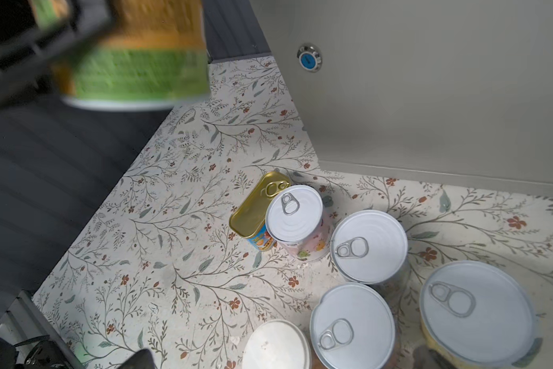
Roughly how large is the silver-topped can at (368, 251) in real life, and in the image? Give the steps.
Actual size ~ 7.3 cm
Endpoints: (331, 253), (407, 250)
Size in the image = sqrt((407 - 331)**2 + (253 - 250)**2) = 76 px
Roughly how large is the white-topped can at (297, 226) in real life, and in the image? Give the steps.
Actual size ~ 9.0 cm
Endpoints: (286, 188), (308, 260)
Size in the image = sqrt((308 - 286)**2 + (260 - 188)**2) = 75 px
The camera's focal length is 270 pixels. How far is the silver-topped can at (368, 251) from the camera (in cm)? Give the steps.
Depth = focal length * actual size / size in the image = 270 * 7.3 / 76 = 25.9 cm
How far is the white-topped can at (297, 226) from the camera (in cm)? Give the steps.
Depth = focal length * actual size / size in the image = 270 * 9.0 / 75 = 32.4 cm
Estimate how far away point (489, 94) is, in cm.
22.2
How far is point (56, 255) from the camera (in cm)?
63.9
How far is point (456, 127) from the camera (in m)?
0.261
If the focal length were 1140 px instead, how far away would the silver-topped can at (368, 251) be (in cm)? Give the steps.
Depth = focal length * actual size / size in the image = 1140 * 7.3 / 76 = 109.5 cm
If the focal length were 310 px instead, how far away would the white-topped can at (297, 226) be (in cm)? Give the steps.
Depth = focal length * actual size / size in the image = 310 * 9.0 / 75 = 37.2 cm
